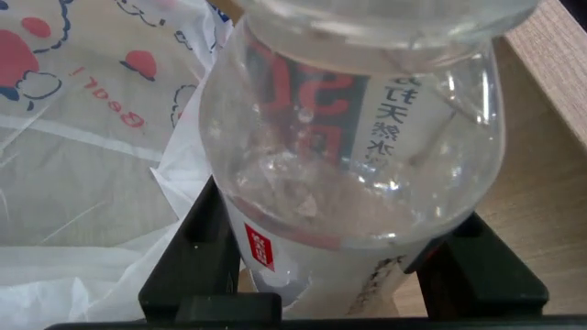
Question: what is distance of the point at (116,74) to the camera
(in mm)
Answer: 264 millimeters

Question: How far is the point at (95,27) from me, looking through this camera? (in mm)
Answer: 256 millimeters

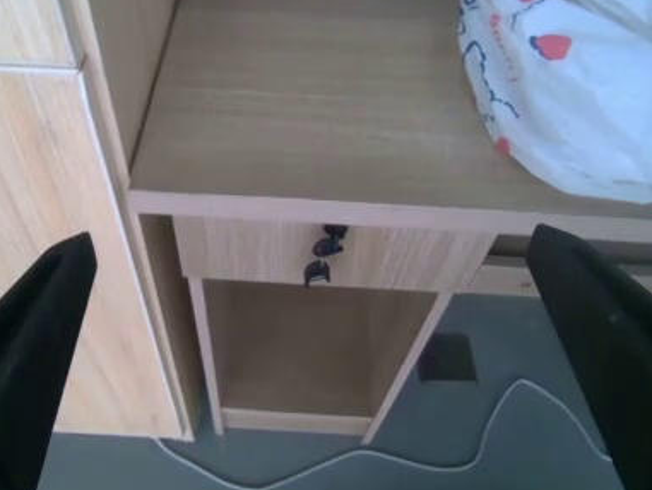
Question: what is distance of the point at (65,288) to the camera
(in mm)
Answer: 108 millimeters

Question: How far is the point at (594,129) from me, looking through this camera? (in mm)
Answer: 454 millimeters

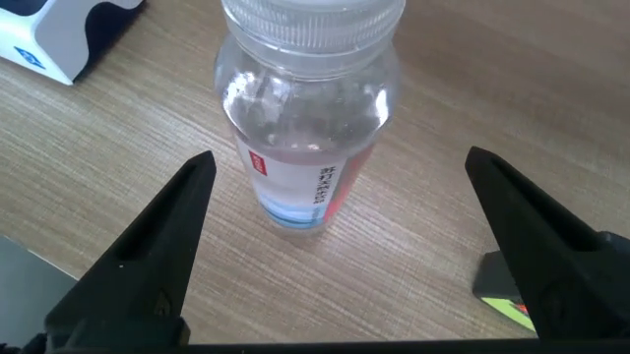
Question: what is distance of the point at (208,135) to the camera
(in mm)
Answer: 259 millimeters

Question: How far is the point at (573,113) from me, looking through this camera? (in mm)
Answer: 286 millimeters

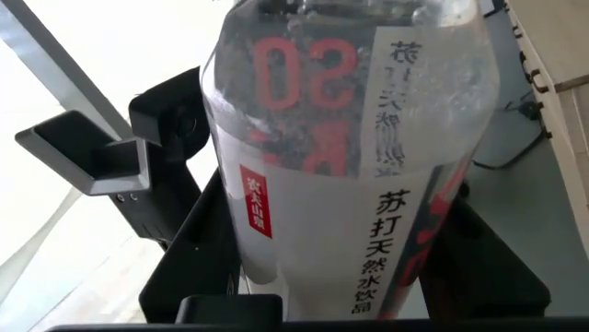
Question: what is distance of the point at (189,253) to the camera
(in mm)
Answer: 77 millimeters

